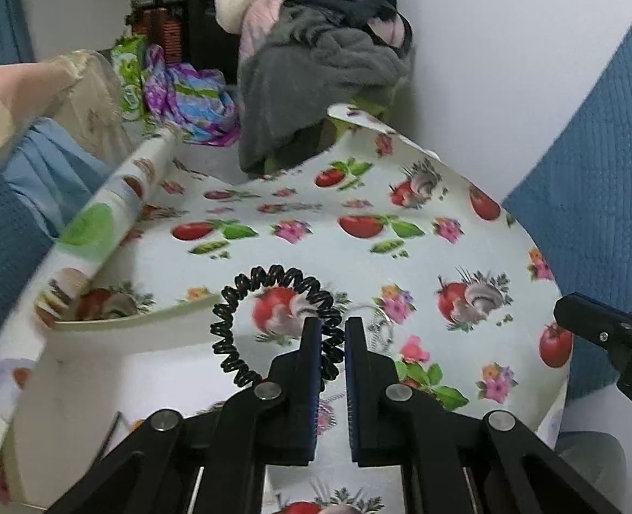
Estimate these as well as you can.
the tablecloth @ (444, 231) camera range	496 mm
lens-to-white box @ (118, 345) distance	299 mm
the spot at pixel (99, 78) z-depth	568 mm
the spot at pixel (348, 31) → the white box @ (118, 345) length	759 mm
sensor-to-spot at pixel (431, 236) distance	486 mm
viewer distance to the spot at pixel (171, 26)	1132 mm
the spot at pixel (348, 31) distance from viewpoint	646 mm
